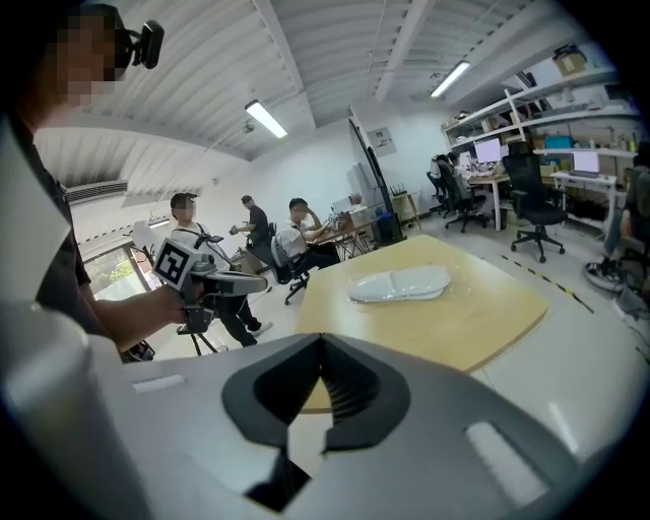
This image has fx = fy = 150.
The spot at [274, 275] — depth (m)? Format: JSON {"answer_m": 2.01}
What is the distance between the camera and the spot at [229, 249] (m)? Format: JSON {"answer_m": 3.99}
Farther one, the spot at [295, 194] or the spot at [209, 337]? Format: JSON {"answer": "spot at [295, 194]"}
